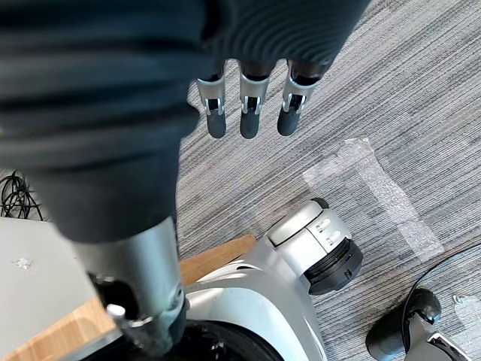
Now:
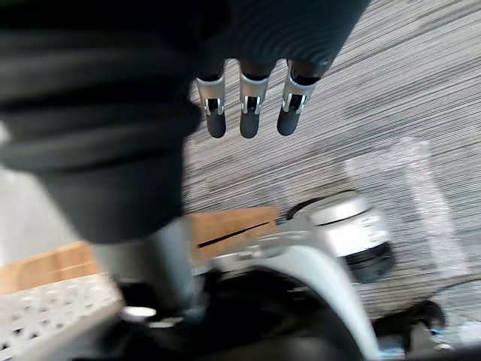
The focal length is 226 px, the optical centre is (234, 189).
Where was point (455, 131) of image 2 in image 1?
[388, 123]
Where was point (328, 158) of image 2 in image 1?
[286, 175]
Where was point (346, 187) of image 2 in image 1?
[310, 198]
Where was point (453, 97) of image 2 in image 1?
[378, 93]
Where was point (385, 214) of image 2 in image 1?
[351, 214]
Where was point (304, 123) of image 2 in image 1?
[258, 147]
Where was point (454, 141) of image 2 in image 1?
[390, 132]
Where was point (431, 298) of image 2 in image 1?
[420, 285]
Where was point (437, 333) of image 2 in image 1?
[434, 320]
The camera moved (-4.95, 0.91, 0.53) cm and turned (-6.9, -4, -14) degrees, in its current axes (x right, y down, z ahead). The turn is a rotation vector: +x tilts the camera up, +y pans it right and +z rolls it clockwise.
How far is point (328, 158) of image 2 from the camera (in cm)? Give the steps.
Match in image 1: (286, 175)
Lens distortion: small
With the camera's turn undone = (286, 175) rotated by (6.9, 4, 14) degrees = (309, 163)
Parallax in x = 309 − 328 = -19 px
Pixels from centre = 309 − 234 = 75 px
Depth = (focal length × move right − pixels from centre × move ahead) / parallax = (226 × (-4.95) − 75 × 0.53) / (-19) = (-1118.7 − 39.75) / (-19) = -1158.45 / (-19) = 61.0 cm
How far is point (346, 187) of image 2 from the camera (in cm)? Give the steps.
Match in image 1: (310, 198)
Lens distortion: small
With the camera's turn undone = (310, 198) rotated by (6.9, 4, 14) degrees = (326, 191)
Parallax in x = 326 − 346 = -20 px
Pixels from centre = 326 − 234 = 92 px
Depth = (focal length × move right − pixels from centre × move ahead) / parallax = (226 × (-4.95) − 92 × 0.53) / (-20) = (-1118.7 − 48.76) / (-20) = -1167.46 / (-20) = 58.4 cm
